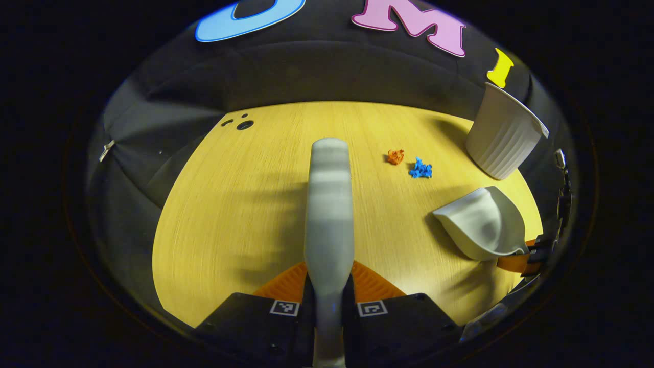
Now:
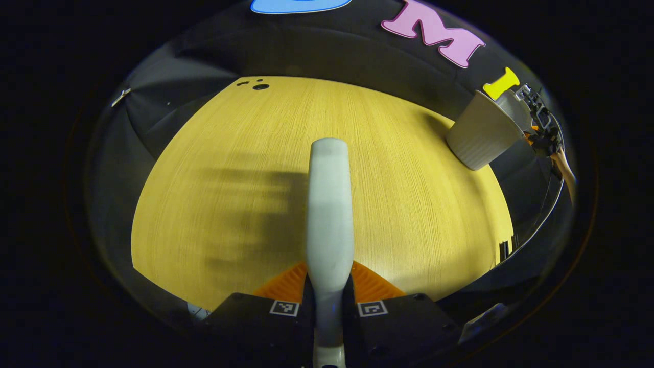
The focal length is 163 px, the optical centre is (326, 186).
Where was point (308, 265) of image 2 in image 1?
on the gripper
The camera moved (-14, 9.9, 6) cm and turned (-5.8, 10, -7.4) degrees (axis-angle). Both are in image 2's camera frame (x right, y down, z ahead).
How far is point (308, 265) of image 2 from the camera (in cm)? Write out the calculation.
In image 1: it moves with the camera, so can't triangulate
Estimated depth ≈ 10.1 cm
